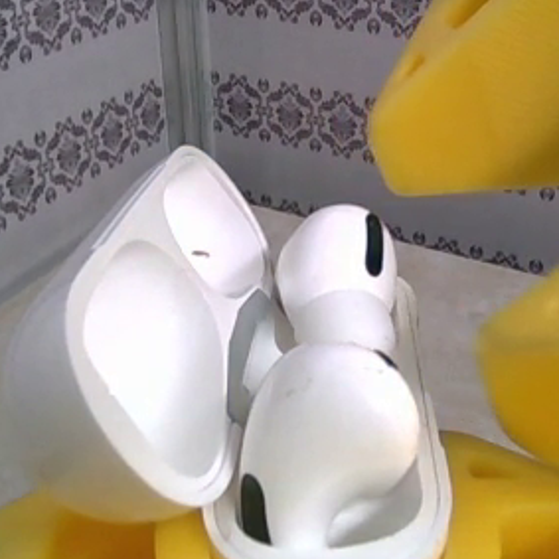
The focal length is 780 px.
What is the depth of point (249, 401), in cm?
7.7
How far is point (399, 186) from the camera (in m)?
0.13
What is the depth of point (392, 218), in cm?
79.5
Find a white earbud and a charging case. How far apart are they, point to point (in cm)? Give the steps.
White earbud: pixel (334, 419), depth ≈ 6.3 cm
Charging case: pixel (133, 350), depth ≈ 6.7 cm
Difference across the image ≈ 1.8 cm
Depth difference = 6.7 − 6.3 = 0.4 cm
Straight-line distance = √(difference across the image² + depth difference²) = √(1.8² + 0.4²) = 1.8 cm
